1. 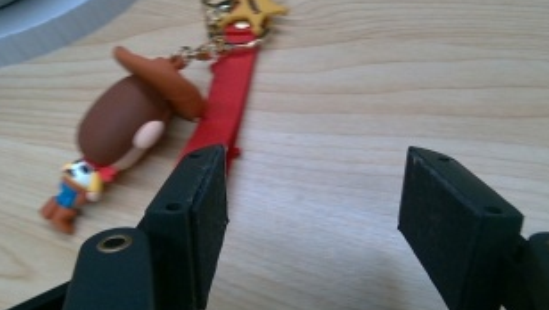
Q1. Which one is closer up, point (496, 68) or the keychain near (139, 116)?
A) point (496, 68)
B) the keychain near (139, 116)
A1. B)

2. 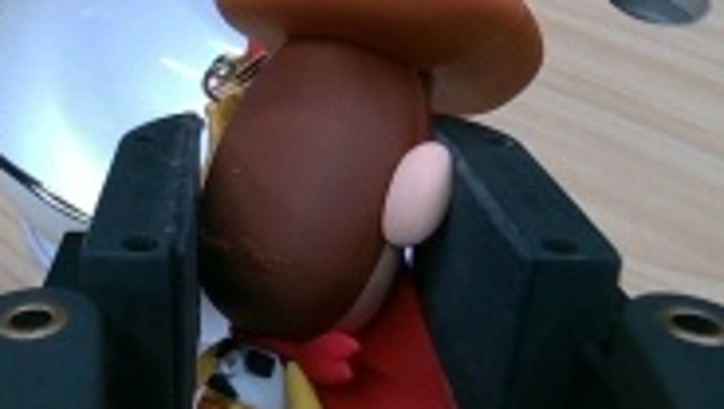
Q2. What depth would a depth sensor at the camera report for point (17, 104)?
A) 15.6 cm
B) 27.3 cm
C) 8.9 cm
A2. B)

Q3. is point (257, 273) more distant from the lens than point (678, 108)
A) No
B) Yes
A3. A)

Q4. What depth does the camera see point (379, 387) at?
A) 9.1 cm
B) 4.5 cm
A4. A)

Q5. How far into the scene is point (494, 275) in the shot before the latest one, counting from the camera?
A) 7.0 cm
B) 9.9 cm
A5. A)

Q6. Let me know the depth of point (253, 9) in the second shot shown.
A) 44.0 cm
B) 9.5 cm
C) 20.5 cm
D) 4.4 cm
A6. B)

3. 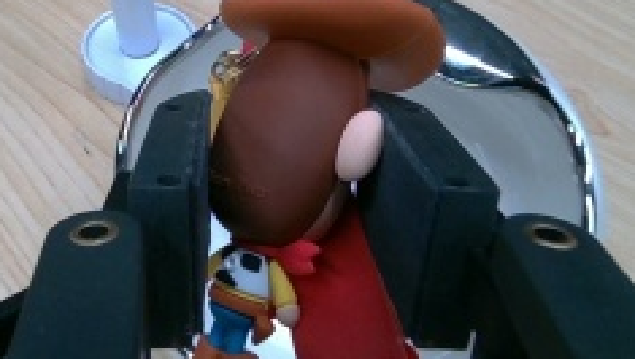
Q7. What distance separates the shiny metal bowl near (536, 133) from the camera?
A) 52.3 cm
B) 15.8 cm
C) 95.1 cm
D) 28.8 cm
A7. B)

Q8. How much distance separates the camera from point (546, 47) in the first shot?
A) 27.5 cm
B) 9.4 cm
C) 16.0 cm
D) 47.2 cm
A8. C)

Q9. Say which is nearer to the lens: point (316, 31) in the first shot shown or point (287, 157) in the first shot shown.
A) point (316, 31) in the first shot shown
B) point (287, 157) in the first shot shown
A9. B)

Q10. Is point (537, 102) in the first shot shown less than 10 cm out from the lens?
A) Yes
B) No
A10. B)

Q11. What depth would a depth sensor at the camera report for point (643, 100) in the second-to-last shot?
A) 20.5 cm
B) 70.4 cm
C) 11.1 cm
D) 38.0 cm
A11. D)

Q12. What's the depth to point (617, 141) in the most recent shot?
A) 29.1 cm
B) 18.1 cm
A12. A)

